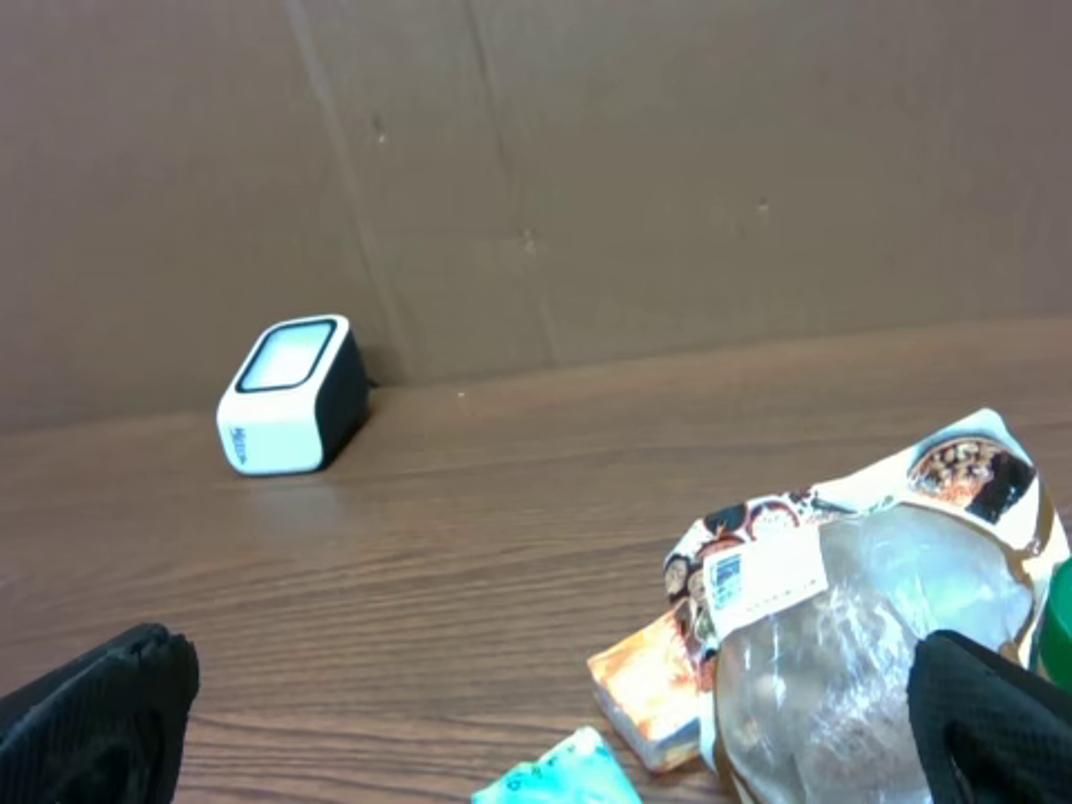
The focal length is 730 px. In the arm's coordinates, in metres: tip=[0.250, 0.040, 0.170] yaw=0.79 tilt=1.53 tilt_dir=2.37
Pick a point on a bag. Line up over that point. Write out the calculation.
Bag: pixel (863, 648)
Going straight down, the gripper lands: below the image
Offset right in the image ≈ 0.070 m
Offset up in the image ≈ 0.098 m
Image right, in the arm's axes = (cos(yaw), sin(yaw)) = (cos(0.79), sin(0.79)) = (0.704, 0.710)
Image up, in the arm's axes = (-sin(yaw), cos(yaw)) = (-0.710, 0.704)
Move = offset right · image right + offset up · image up = 0.070 · (0.704, 0.710) + 0.098 · (-0.710, 0.704) = (-0.020, 0.119) m
Goal = tip + move = (0.250, 0.040) + (-0.020, 0.119) = (0.230, 0.159) m
Length of the move = √((-0.020)² + 0.119²) = 0.121 m
Lined up already (within 0.02 m)? 0.121 ≥ 0.02, so no
